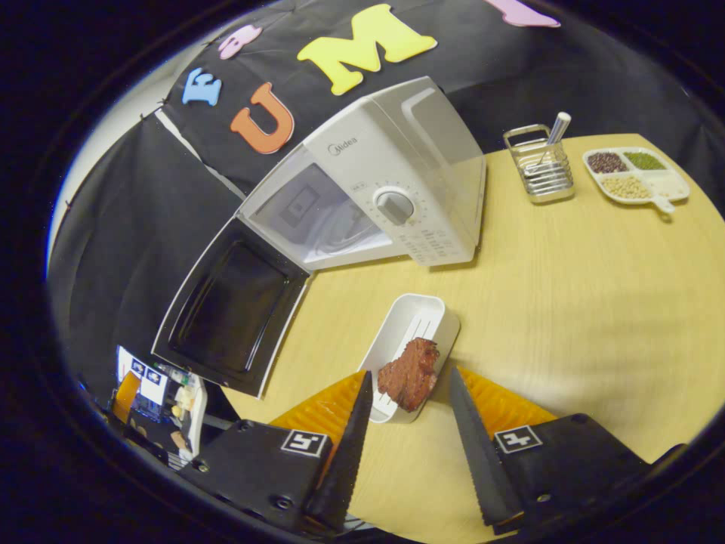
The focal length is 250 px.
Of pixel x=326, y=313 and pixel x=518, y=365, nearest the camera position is pixel x=518, y=365.
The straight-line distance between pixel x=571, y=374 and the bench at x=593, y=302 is 9.0 cm.
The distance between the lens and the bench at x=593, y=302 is 16.0 cm.
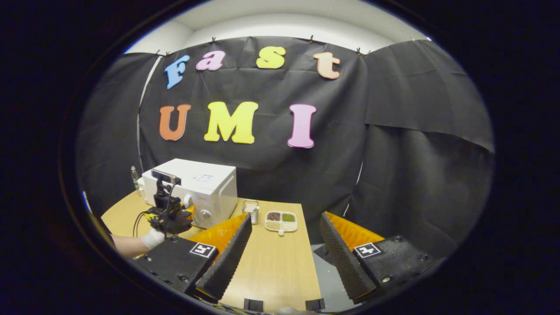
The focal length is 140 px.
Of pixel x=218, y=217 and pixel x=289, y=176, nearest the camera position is pixel x=218, y=217.
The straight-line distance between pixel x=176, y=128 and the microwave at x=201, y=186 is 73.5 cm.
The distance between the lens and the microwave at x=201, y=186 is 46.9 cm.
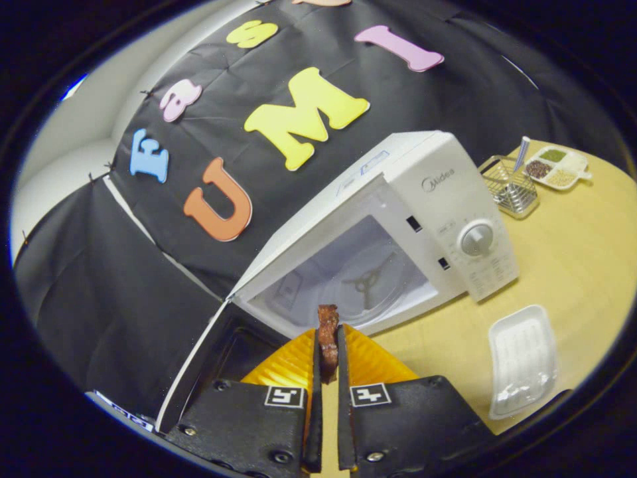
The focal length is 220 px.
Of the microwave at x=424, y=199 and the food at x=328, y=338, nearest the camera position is the food.
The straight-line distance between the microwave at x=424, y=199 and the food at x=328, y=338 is 15.7 cm.
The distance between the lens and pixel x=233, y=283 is 98.6 cm.
